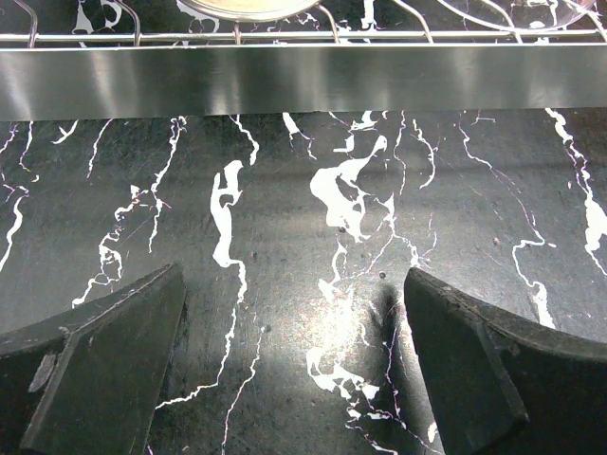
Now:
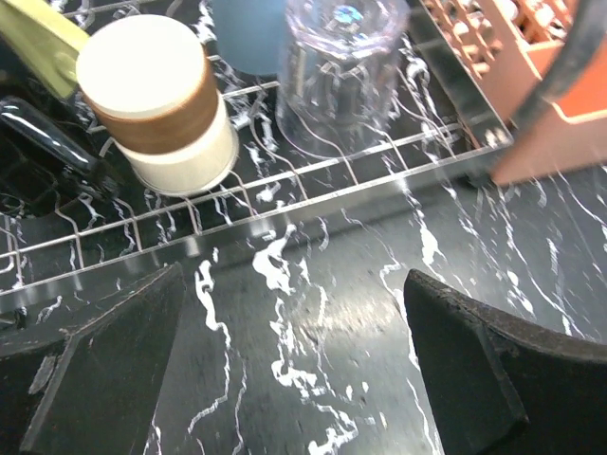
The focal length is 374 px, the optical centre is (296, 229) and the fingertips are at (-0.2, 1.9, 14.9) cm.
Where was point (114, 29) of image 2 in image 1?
out of view
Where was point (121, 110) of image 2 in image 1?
out of view
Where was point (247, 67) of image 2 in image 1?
out of view
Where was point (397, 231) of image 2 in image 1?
[547, 192]
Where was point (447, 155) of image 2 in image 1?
out of view
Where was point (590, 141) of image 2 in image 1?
out of view
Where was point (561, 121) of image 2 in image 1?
out of view
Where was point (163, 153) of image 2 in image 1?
out of view
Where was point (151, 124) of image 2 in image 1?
out of view
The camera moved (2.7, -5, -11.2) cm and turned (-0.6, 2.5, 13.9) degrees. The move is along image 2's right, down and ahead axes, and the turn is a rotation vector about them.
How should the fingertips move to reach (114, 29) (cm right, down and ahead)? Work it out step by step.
In image 1: out of view, so can't triangulate
Depth by eye ≈ 19.7 cm
Right of the camera ≈ -9.8 cm
Down from the camera ≈ -10.7 cm
From the fingertips = (right, down, depth) − fingertips = (-9.8, -10.7, 19.7) − (-0.2, 1.9, 14.9) = (-9.6, -12.6, 4.8) cm
Between the fingers? no
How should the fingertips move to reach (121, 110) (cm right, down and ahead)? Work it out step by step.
In image 1: out of view, so can't triangulate
Depth by eye ≈ 18.2 cm
Right of the camera = (x − centre x) × depth / focal length = (121 − 296) × 18.2 / 374 = -8.5 cm
Down from the camera = (y − centre y) × depth / focal length = (110 − 229) × 18.2 / 374 = -5.8 cm
From the fingertips = (right, down, depth) − fingertips = (-8.5, -5.8, 18.2) − (-0.2, 1.9, 14.9) = (-8.3, -7.7, 3.3) cm
Between the fingers? no
